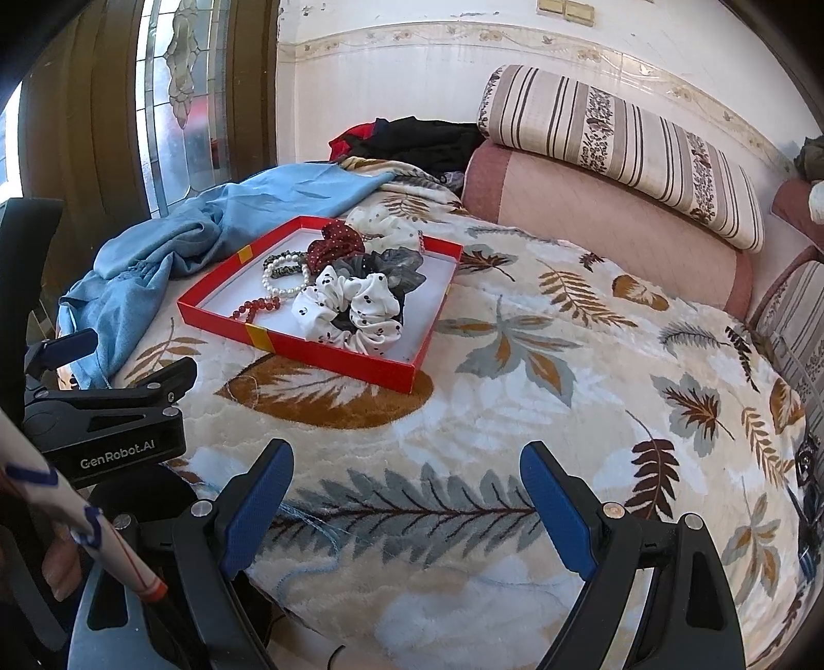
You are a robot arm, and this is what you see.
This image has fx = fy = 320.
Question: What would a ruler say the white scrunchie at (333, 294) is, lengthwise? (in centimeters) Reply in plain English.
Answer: Around 8.1 centimetres long.

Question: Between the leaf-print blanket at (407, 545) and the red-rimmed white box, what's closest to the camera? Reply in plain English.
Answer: the leaf-print blanket

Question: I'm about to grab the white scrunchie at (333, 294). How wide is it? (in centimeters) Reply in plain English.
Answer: Somewhere near 5.5 centimetres.

